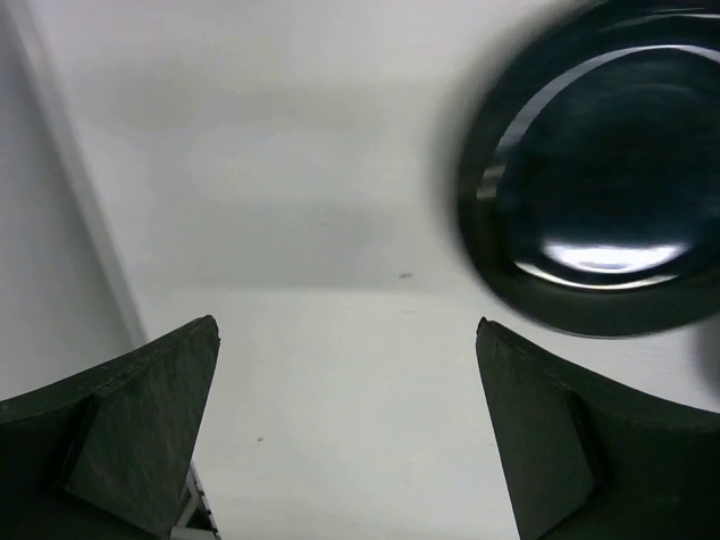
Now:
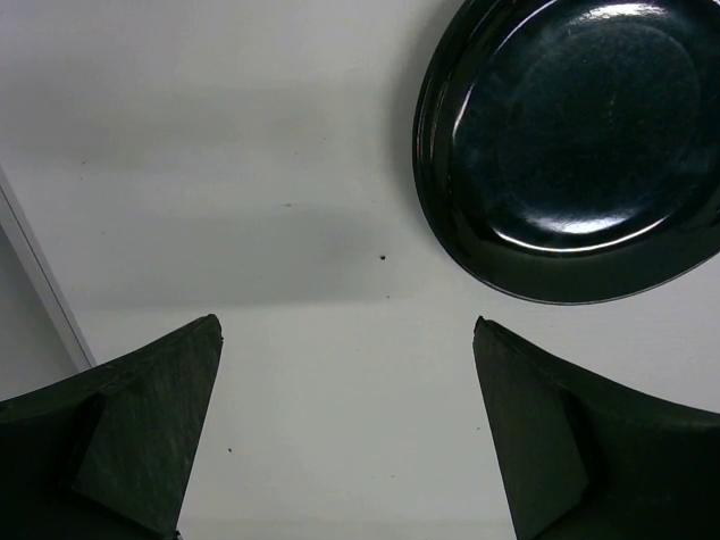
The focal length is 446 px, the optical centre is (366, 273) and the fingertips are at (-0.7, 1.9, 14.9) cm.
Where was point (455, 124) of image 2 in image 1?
[496, 149]
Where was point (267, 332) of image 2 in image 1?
[296, 319]
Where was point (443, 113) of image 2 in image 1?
[488, 136]
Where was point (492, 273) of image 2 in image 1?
[511, 295]
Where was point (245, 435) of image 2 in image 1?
[275, 423]
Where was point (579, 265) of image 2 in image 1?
[597, 301]
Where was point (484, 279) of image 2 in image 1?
[504, 298]
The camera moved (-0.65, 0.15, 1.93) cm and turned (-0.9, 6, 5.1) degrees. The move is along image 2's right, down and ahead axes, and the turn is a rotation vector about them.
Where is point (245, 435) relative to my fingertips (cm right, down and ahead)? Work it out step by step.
Match in image 1: (275, 423)
Lens distortion: small
Without the rotation = (275, 423) rotated by (0.9, -6, -5.1) degrees = (240, 429)
Parallax in y = 429 - 435 = -6 px, too small to triangulate
Depth by eye ≈ 28.7 cm
Right of the camera = (x - centre x) * depth / focal length = (245 - 366) * 28.7 / 446 = -7.8 cm
Down from the camera = (y - centre y) * depth / focal length = (435 - 273) * 28.7 / 446 = 10.4 cm
From the fingertips = (right, down, depth) - fingertips = (-7.8, 10.4, 28.7) - (-0.7, 1.9, 14.9) = (-7.1, 8.5, 13.8) cm
If I closed now, would that point be between the fingertips? no
